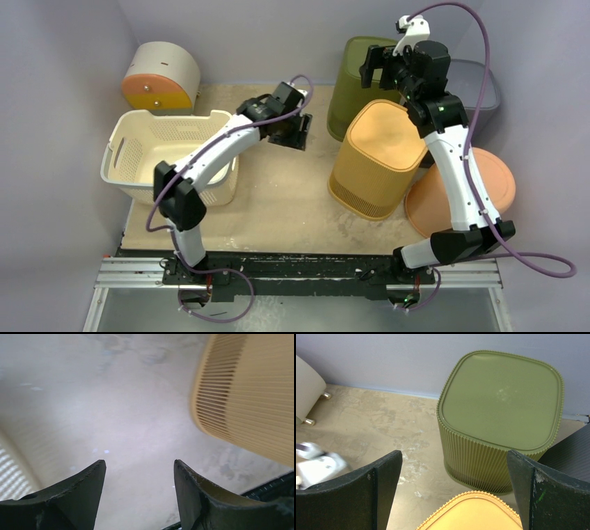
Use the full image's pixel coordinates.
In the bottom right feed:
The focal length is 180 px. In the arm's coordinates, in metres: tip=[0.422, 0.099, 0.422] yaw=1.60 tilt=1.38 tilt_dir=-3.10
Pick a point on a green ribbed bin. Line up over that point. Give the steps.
Green ribbed bin: at (500, 399)
Where the gripper would land: (460, 482)
Gap right in the image ≈ 0.070 m
Gap up in the image ≈ 0.135 m
Image right, in the arm's axes = (cos(yaw), sin(yaw)) = (cos(1.60), sin(1.60)) = (-0.029, 1.000)
Image up, in the arm's axes = (-sin(yaw), cos(yaw)) = (-1.000, -0.029)
Move = gap right × image right + gap up × image up = 0.070 × (-0.029, 1.000) + 0.135 × (-1.000, -0.029) = (-0.137, 0.066) m
Goal = tip + move = (0.422, 0.099) + (-0.137, 0.066) = (0.285, 0.165) m
Length of the move = √((-0.137)² + 0.066²) = 0.152 m
Lined up already (within 0.02 m)? 0.152 ≥ 0.02, so no
